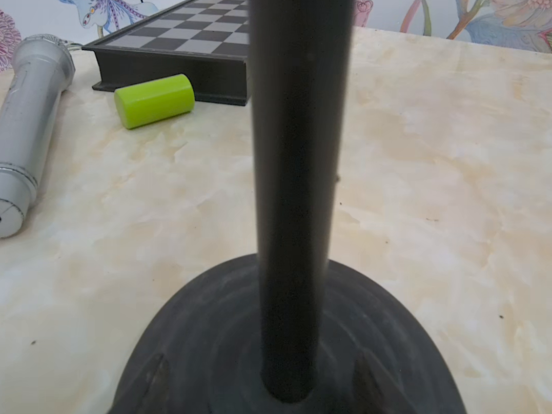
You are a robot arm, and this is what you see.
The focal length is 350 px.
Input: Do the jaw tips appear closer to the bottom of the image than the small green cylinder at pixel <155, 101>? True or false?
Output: true
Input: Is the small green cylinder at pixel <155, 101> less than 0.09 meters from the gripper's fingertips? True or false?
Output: false
